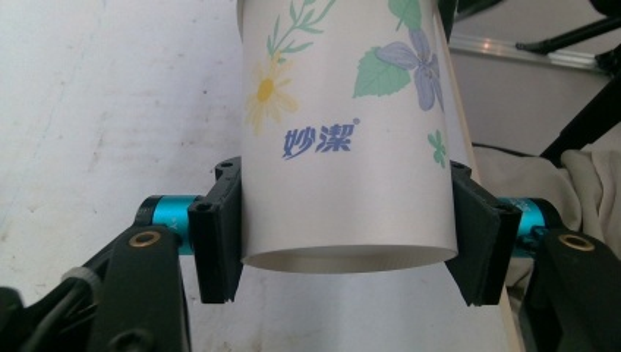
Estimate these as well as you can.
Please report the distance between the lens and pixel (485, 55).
45.3 inches.
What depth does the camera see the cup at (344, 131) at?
2.4 inches.
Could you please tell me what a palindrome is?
A palindrome is a word or phrase that reads the same forwards and backwards, such as "level".
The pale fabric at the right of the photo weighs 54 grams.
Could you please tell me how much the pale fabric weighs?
The pale fabric weighs 54 grams.
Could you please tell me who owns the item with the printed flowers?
I'm sorry, but the photo doesn't show who owns it.
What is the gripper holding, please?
A white paper cup with a floral print
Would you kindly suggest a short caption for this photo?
A robotic gripper at work
